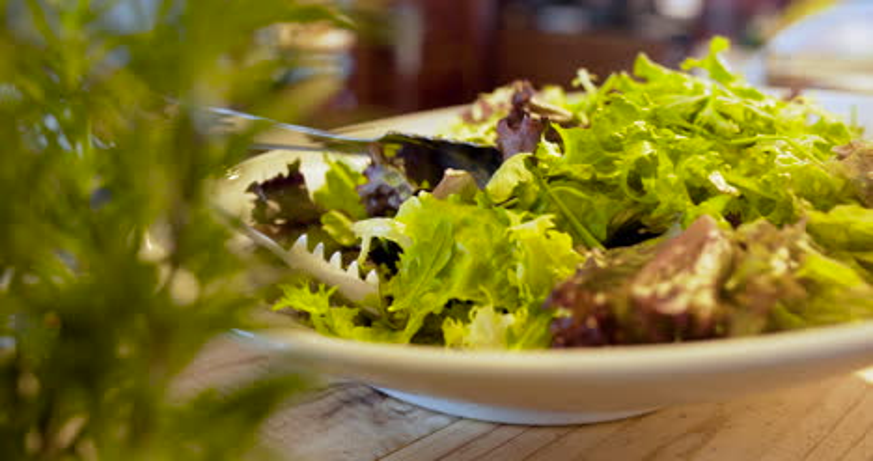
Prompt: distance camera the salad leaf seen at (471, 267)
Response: ~18 in

